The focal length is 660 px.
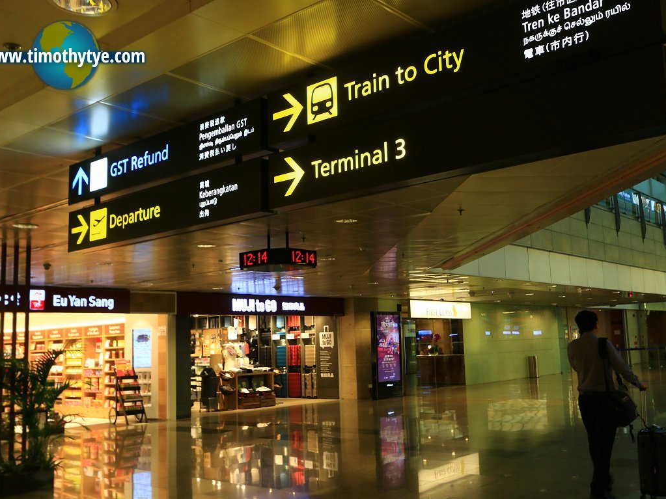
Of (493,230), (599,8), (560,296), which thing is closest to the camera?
(599,8)

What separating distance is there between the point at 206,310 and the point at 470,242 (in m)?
8.04

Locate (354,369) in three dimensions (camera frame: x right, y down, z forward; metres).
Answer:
(0.62, 3.48, 19.19)

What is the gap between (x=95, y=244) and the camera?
5.54 metres

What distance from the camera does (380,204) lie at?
7.03 m

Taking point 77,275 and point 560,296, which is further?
point 560,296

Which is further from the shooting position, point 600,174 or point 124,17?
point 600,174

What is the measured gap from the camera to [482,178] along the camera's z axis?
690cm

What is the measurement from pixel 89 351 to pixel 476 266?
430 inches

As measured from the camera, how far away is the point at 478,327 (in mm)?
23521

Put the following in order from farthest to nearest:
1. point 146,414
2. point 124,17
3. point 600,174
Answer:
point 146,414, point 600,174, point 124,17

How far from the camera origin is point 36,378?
706 cm

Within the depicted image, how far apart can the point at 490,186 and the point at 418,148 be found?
4062mm

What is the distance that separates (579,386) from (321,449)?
4.51 meters

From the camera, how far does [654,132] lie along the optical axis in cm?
282

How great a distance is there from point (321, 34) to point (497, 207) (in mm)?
5164

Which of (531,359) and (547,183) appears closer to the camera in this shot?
(547,183)

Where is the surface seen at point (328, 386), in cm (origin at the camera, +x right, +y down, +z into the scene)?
(-13, 409, 1977)

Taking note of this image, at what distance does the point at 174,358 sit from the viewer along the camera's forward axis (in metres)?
16.1

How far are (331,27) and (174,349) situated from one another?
44.3 feet

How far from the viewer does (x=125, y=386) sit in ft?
51.2

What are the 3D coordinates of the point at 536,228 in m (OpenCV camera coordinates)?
(3.16, -0.33, 10.26)

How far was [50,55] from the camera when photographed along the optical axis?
3.88 m
